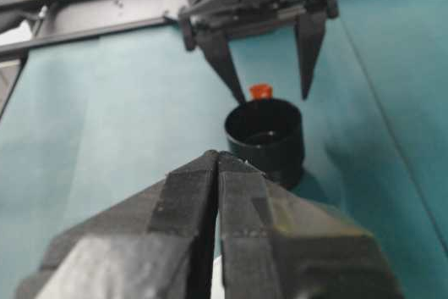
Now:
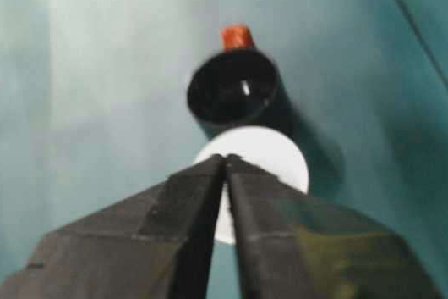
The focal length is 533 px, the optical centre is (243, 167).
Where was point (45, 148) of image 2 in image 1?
[49, 232]
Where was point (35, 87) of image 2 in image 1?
[54, 175]
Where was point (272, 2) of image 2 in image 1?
hidden
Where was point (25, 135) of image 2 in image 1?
[34, 216]
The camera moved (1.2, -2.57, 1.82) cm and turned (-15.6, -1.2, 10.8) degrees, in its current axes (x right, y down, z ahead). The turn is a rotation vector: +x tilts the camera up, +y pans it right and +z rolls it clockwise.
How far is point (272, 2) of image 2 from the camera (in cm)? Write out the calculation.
Match in image 1: hidden, so can't triangulate
Depth by eye: about 50.0 cm
